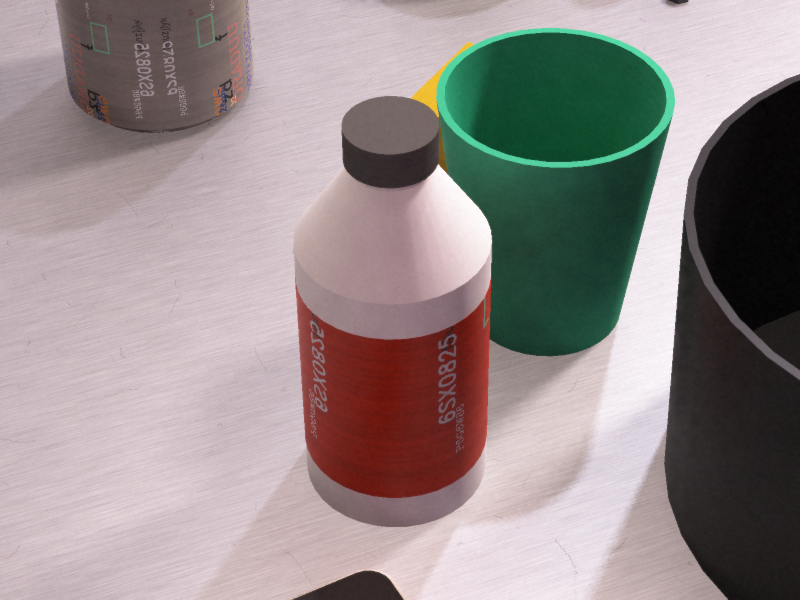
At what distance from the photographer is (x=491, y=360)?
721 mm

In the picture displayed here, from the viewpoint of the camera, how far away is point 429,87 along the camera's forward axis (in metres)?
0.80

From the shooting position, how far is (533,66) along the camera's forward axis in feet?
2.35

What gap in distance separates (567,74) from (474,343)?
5.63 inches

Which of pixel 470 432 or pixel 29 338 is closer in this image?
pixel 470 432

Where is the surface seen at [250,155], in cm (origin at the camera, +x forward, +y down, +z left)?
(81.8, -6.2, 6.4)

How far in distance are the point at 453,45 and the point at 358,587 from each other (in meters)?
0.33

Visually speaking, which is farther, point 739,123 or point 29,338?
point 29,338

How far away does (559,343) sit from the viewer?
71.7 cm

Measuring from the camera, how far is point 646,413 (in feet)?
2.29

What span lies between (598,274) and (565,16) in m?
0.24

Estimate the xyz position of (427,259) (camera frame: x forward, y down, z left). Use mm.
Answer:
(590, -13, -9)

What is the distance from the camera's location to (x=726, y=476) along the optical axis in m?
0.60

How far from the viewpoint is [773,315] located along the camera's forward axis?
2.388ft

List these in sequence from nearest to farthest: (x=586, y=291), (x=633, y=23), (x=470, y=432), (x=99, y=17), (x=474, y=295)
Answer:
(x=474, y=295), (x=470, y=432), (x=586, y=291), (x=99, y=17), (x=633, y=23)

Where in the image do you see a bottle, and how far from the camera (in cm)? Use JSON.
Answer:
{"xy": [393, 324], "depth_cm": 59.6}

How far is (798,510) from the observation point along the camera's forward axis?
0.58 meters

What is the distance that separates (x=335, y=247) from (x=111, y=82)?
0.25 m
